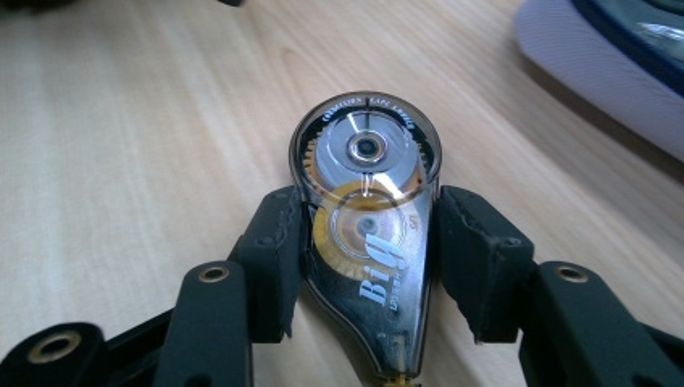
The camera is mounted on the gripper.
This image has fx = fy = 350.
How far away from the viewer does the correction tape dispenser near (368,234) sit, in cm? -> approximately 8.5 cm
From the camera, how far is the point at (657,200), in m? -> approximately 0.119 m
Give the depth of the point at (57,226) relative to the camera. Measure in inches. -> approximately 4.6 in
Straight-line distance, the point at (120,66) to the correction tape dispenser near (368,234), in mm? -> approximately 143 mm
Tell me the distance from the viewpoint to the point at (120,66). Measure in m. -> approximately 0.156 m
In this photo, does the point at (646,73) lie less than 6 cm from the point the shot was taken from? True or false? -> false
